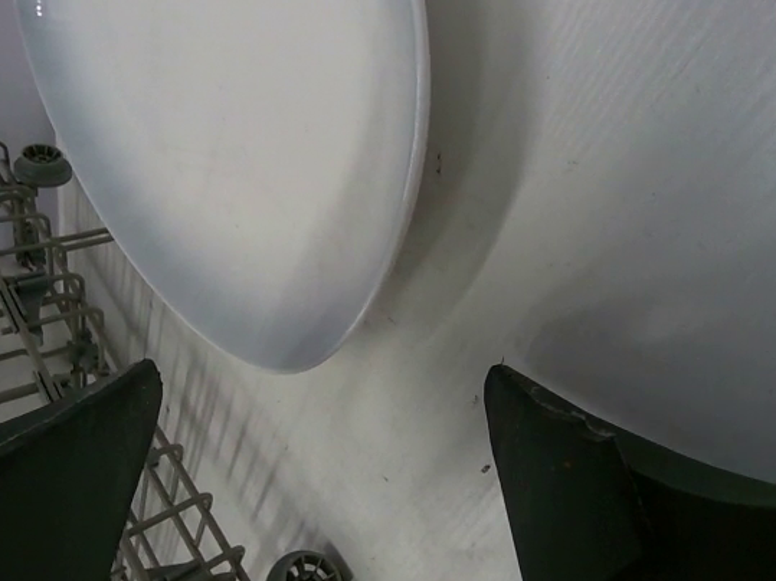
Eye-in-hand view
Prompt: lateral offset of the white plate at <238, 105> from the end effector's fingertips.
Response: Left: 3.8cm.

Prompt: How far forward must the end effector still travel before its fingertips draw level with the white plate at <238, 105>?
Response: 12.5cm.

